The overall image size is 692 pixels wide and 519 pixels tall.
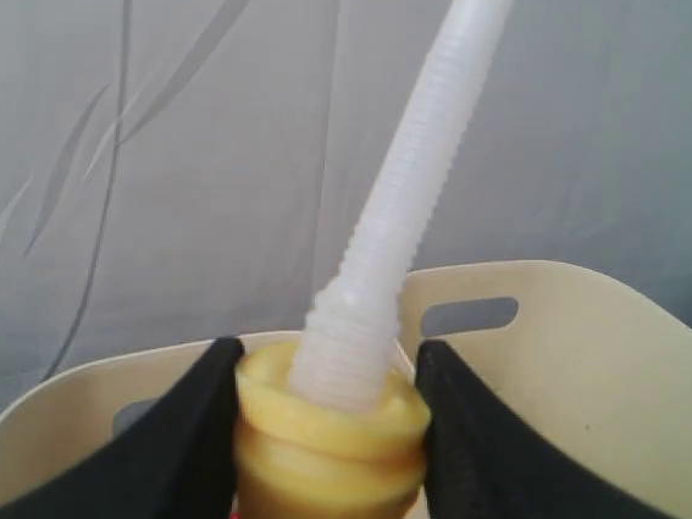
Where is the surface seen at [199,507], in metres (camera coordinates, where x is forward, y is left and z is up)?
(0.083, 0.020, -0.033)

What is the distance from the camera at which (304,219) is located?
0.46 m

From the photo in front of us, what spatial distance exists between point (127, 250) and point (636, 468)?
0.36 m

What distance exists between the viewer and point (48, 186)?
14.59 inches

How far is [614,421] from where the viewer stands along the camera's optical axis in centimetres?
40.8

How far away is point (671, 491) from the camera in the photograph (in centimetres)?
37.2

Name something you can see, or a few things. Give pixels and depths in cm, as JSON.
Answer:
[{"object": "white ribbed tube", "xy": [408, 211], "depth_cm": 12.1}]

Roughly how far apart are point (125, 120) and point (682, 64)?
46.4 cm

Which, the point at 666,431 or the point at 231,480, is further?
the point at 666,431

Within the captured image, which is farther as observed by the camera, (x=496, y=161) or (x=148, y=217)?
(x=496, y=161)

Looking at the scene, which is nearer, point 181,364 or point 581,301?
point 181,364

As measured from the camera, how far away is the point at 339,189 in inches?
18.00

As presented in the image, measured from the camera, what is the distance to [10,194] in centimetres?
36.6

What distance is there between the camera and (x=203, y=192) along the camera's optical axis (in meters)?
0.41

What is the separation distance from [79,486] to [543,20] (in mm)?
459

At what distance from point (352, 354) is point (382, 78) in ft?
1.11

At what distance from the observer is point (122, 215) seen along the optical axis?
1.313 ft

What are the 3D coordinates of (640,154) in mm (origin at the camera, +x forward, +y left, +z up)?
(566, -272, 98)
